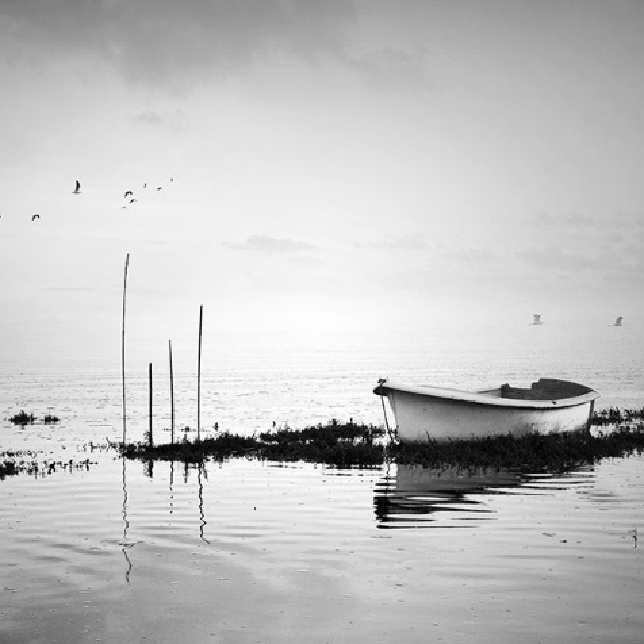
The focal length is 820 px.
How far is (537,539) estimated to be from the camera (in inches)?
602

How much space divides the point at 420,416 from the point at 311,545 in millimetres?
12405

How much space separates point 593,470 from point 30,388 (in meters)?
49.9

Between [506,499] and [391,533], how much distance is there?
14.5 ft

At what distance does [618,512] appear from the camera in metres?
17.8

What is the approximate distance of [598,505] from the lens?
1858 centimetres

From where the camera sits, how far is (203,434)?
34.8 meters

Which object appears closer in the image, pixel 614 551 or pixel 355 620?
pixel 355 620

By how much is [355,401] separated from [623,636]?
46.9m

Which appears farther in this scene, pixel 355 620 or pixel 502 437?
pixel 502 437

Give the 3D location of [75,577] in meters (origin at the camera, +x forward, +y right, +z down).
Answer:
(13.02, -3.97, 4.11)

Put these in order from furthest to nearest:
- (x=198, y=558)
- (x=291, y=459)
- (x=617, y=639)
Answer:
(x=291, y=459), (x=198, y=558), (x=617, y=639)

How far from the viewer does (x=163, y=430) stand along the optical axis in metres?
36.4

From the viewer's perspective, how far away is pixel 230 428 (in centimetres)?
3809

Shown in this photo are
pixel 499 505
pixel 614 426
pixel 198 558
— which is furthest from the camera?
pixel 614 426

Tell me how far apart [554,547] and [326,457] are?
12400 millimetres

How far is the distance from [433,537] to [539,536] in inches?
78.7

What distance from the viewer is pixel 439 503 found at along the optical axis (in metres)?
19.0

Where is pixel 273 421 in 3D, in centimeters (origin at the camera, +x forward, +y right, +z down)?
(4142, -244, 511)

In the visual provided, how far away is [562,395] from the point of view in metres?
35.3

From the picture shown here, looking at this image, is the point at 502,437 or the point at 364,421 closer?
the point at 502,437

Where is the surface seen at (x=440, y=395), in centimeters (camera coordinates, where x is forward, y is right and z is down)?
(2670, 387, 245)

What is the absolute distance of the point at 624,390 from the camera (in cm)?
6277
